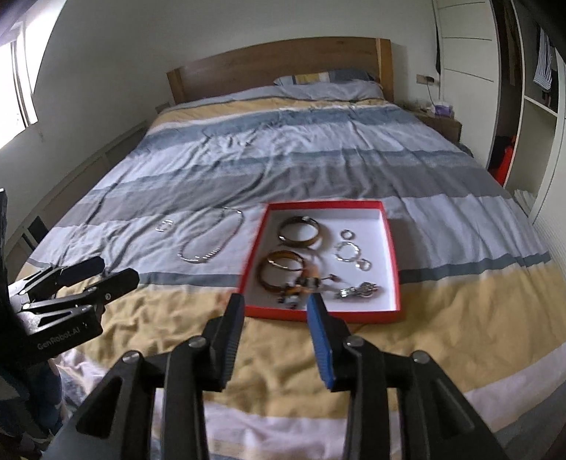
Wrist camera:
Query: Is point <447, 151> further away from the camera than point <424, 314>?
Result: Yes
Query: Okay, point <278, 284> versus point <241, 304>: which one's closer to the camera?
Result: Point <241, 304>
Query: distance from camera to point <407, 231>?
Result: ~35.3cm
Query: How far does the camera sit from point <323, 113>?
Result: ~103.2cm
Query: Distance of point <172, 166> from the lens?
Result: ~75.3cm
